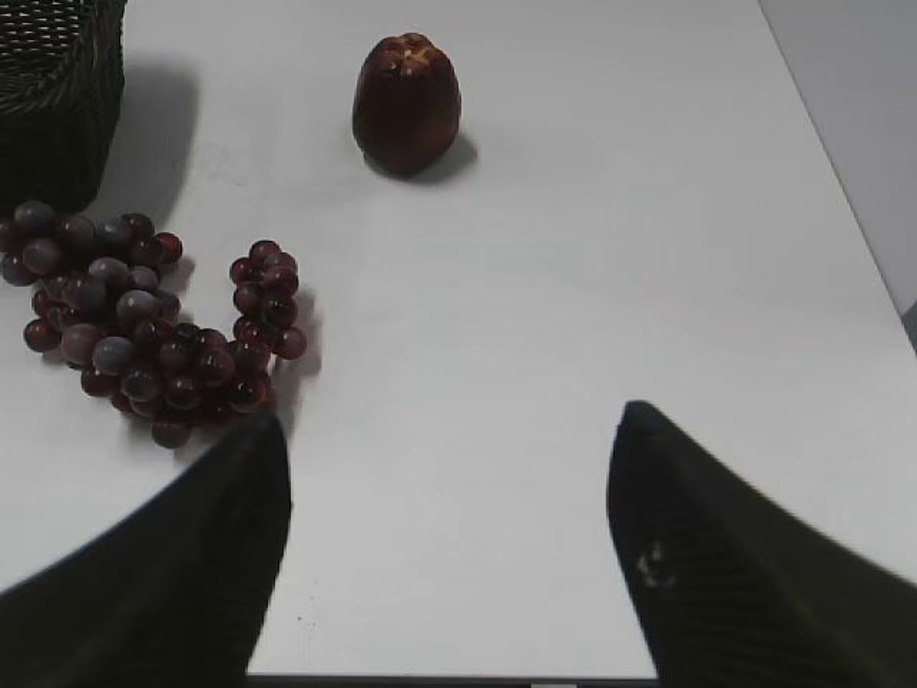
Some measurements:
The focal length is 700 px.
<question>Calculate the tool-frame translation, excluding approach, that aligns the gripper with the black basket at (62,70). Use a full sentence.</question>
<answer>The alignment correction needed for the black basket at (62,70) in the tool frame is 8.7 in to the left and 1.3 in up.</answer>
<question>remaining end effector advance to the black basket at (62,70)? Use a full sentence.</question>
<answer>The gripper's remaining advance to be level with the black basket at (62,70) is 13.4 in.</answer>
